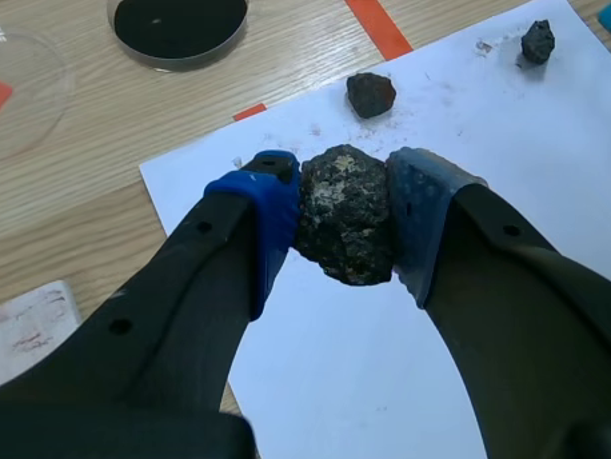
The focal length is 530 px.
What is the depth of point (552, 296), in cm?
8.2
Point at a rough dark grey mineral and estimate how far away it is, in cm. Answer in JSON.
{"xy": [344, 224], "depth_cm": 12.8}
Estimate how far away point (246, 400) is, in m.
0.24
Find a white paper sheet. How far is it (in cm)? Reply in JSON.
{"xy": [350, 392], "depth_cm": 24.0}
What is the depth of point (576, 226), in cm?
27.8
